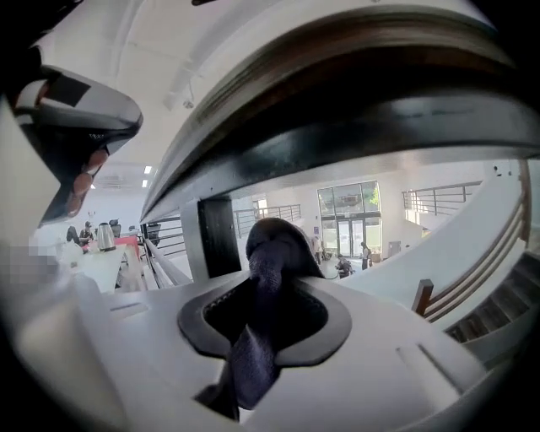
### Depth to pixel <321, 210>, please.
[1] 11 feet
[2] 19 feet
2

### is pixel <160, 132> behind pixel <383, 249> depth-wise
[1] Yes
[2] No
2

### What's the depth of pixel <164, 123> in this frame?
[1] 3 feet
[2] 5 feet
2

